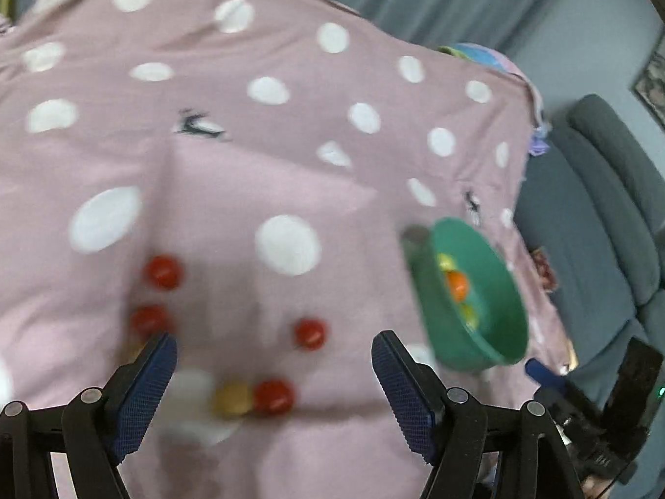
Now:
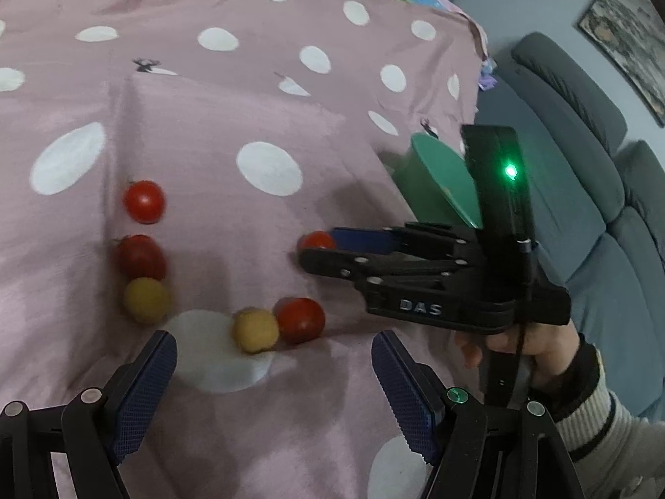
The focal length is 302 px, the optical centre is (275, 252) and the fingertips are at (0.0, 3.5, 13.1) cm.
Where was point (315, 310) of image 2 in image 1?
[291, 390]
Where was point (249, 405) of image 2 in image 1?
[212, 462]
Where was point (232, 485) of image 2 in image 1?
out of view
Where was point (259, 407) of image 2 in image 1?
[220, 465]
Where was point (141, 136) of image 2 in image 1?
[173, 202]
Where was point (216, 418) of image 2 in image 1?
[184, 465]
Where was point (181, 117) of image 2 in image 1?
[214, 184]
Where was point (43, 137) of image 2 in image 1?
[85, 189]
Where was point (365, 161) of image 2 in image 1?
[383, 244]
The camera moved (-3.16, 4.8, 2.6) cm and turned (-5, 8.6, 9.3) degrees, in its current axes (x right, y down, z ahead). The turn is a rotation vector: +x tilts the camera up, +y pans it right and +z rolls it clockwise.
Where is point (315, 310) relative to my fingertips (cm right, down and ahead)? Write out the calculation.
Match in image 1: (291, 390)
Lens distortion: small
Without the rotation = (291, 390) rotated by (5, -8.6, -9.3) degrees = (265, 359)
Parallax in x = 265 - 315 = -50 px
Pixels from centre = 265 - 275 = -10 px
Depth = (focal length * move right - pixels from centre * move ahead) / parallax = (302 * (-3.16) - (-10) * 2.6) / (-50) = (-954.32 - (-26)) / (-50) = -928.32 / (-50) = 18.6 cm
Right of the camera = (x - centre x) * depth / focal length = (315 - 275) * 18.6 / 302 = 2.5 cm
Down from the camera = (y - centre y) * depth / focal length = (310 - 252) * 18.6 / 302 = 3.6 cm
From the fingertips = (right, down, depth) - fingertips = (2.5, 3.6, 18.6) - (0.0, 3.5, 13.1) = (2.5, 0.1, 5.5) cm
Would the fingertips close on that exact spot? no
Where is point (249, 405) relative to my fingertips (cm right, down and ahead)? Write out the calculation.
Match in image 1: (212, 462)
Lens distortion: too large to triangulate
Depth: about 13.3 cm
Right of the camera: about -1.3 cm
Down from the camera: about 7.4 cm
From the fingertips = (right, down, depth) - fingertips = (-1.3, 7.4, 13.3) - (0.0, 3.5, 13.1) = (-1.3, 3.9, 0.2) cm
Would the fingertips close on that exact spot? no
